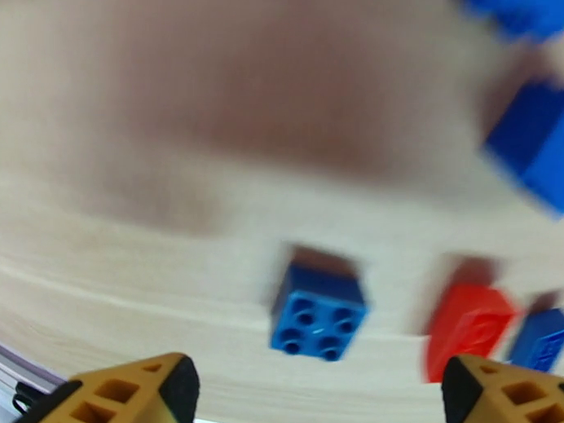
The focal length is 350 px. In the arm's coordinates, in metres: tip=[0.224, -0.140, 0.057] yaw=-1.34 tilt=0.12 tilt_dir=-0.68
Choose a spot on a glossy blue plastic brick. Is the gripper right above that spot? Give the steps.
Glossy blue plastic brick: at (319, 311)
Going straight down, the gripper lands at: (314, 304)
Offset right in the image ≈ 0.002 m
Offset up in the image ≈ -0.004 m
Image right, in the arm's axes = (cos(yaw), sin(yaw)) = (cos(-1.34), sin(-1.34)) = (0.229, -0.973)
Image up, in the arm's axes = (-sin(yaw), cos(yaw)) = (0.973, 0.229)
Move = offset right × image right + offset up × image up = 0.002 × (0.229, -0.973) + (-0.004) × (0.973, 0.229) = (-0.003, -0.003) m
New position = tip + move = (0.224, -0.140) + (-0.003, -0.003) = (0.221, -0.143) m
Length of the move = √((-0.003)² + (-0.003)²) = 0.004 m
Lined up (within 0.02 m)? 0.004 < 0.02, so yes
